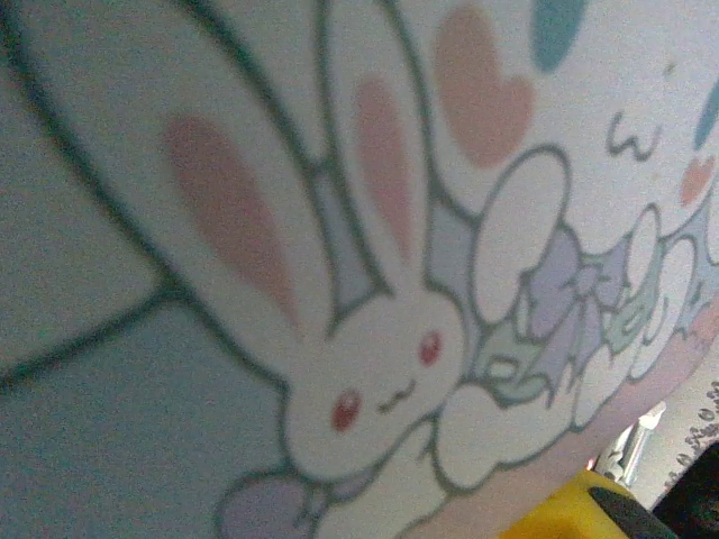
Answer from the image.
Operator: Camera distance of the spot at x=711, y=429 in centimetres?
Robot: 49.3 cm.
